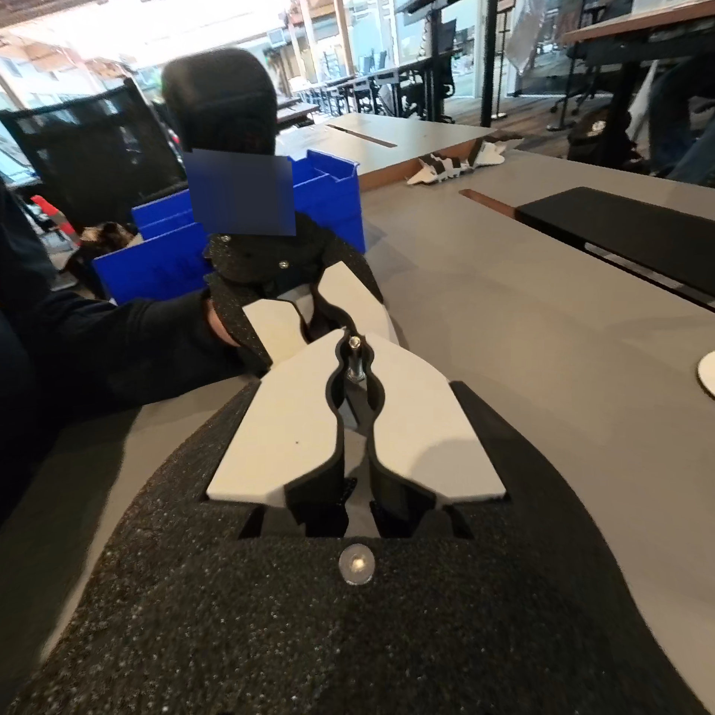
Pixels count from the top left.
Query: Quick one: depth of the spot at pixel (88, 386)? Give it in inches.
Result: 10.2 inches
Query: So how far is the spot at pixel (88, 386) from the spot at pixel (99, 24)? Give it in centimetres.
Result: 728.5 centimetres
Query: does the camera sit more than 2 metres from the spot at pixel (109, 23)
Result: yes
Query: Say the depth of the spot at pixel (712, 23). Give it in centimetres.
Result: 107.3 centimetres
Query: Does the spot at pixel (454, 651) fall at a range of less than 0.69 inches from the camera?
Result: no
